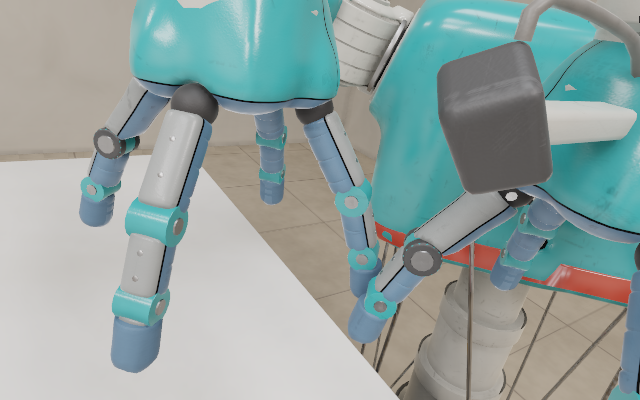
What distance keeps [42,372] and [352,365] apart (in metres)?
0.277

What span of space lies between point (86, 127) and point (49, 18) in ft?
2.272

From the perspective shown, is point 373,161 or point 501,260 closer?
point 501,260

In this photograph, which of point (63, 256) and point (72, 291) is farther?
point (63, 256)

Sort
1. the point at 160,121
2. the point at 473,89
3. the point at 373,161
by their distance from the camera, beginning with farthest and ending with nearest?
the point at 373,161
the point at 160,121
the point at 473,89

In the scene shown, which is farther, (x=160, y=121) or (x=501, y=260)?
(x=160, y=121)

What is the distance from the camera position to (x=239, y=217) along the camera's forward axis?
65.5 centimetres

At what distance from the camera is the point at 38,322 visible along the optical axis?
40.5 cm

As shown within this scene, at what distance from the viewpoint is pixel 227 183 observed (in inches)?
110.56

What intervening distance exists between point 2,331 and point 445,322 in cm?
56.4

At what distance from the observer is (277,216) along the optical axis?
2.492 meters

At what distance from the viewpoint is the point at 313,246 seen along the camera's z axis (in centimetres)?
224.5

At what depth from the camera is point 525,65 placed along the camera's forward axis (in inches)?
2.89

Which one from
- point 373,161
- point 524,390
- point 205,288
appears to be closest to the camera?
point 205,288

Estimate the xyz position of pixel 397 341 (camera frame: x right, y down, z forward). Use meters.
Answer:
(0.313, 0.571, 1.683)

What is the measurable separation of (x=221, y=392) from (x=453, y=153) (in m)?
0.353

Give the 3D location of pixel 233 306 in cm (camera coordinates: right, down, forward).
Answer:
(-9.7, 11.9, 46.8)

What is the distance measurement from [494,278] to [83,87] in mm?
3110

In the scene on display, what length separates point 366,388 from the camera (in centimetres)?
39.4

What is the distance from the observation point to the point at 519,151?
7.9cm

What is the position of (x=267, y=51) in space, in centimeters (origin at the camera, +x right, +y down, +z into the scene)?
(-1.7, -4.9, 13.7)

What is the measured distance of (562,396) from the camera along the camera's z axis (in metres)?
1.552

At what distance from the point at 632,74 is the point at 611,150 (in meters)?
0.021
